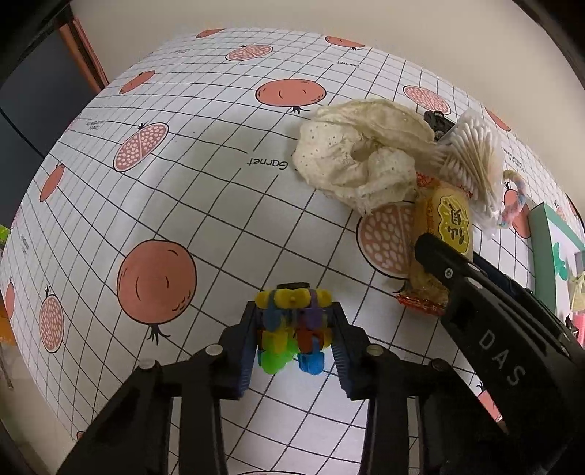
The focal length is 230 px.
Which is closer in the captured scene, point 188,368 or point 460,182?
point 188,368

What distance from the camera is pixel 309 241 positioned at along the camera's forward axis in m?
0.143

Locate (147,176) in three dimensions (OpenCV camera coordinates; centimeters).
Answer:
(-12.7, -6.6, 16.1)

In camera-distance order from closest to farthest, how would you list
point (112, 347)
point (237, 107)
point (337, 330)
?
1. point (337, 330)
2. point (112, 347)
3. point (237, 107)

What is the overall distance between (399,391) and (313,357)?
4.7 centimetres

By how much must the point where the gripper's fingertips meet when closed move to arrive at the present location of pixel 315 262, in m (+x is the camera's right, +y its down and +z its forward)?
(0.015, -0.028, 0.008)

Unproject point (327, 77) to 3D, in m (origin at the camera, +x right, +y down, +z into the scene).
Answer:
(0.042, -0.204, 0.203)

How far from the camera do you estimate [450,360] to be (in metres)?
0.117

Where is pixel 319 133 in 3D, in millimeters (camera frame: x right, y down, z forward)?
(19, -79, 136)

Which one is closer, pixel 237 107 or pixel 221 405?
pixel 221 405

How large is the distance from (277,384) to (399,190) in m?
0.137

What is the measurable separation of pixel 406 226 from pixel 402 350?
3.39 inches

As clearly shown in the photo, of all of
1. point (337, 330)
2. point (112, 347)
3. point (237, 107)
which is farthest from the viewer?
point (237, 107)

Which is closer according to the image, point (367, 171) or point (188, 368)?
point (188, 368)

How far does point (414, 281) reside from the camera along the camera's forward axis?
12.5cm

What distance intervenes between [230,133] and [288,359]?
18.0 cm

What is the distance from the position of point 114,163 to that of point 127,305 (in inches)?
6.11

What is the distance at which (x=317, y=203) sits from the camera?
0.151m

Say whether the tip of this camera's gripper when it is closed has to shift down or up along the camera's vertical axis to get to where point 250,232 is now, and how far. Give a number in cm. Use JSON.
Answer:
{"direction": "up", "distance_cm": 4.7}

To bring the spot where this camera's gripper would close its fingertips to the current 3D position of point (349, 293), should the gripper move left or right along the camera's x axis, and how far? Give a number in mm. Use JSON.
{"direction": "right", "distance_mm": 36}

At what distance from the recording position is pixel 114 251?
14.1 centimetres

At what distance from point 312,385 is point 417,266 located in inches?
3.82

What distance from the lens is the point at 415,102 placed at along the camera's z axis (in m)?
0.195

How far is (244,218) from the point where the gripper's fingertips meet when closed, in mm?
67

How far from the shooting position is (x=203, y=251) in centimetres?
14.1

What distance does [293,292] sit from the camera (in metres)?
0.099

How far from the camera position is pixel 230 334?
0.285 feet
